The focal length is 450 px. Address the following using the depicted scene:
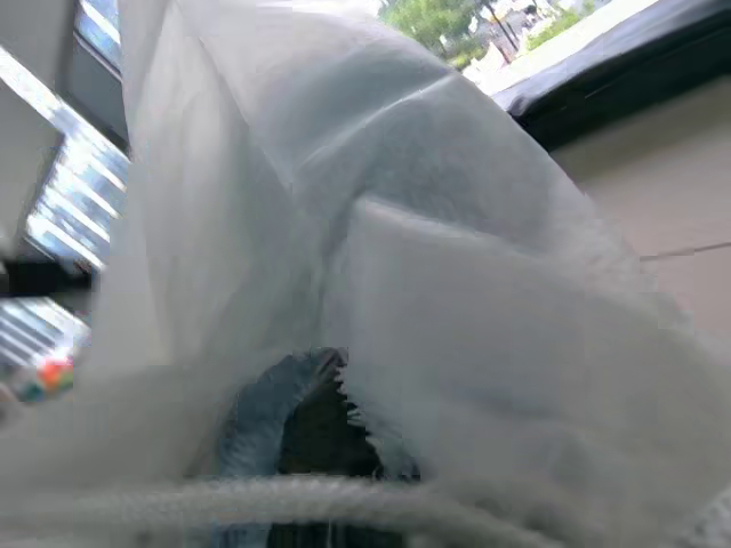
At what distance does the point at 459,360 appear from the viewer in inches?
2.59

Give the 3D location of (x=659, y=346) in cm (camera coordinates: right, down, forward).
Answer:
(4.7, 1.1, 7.0)

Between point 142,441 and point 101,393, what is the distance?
0.041ft

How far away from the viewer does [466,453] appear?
0.203 ft

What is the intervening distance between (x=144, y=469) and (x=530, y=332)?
77mm

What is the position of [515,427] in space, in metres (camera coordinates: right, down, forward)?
(0.022, 0.022, 0.064)

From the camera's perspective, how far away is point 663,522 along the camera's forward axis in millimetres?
61

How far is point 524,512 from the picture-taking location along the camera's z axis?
0.06 meters

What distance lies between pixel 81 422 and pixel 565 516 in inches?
3.21

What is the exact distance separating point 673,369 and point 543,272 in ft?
0.08

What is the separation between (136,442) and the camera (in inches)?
3.48

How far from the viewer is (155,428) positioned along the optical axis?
9.0 cm

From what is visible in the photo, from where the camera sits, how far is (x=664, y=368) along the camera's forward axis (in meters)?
0.07

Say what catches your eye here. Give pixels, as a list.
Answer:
- white cord (284,499)
- towel (256,424)

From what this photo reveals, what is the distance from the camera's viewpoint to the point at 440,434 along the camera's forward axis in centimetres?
6.3
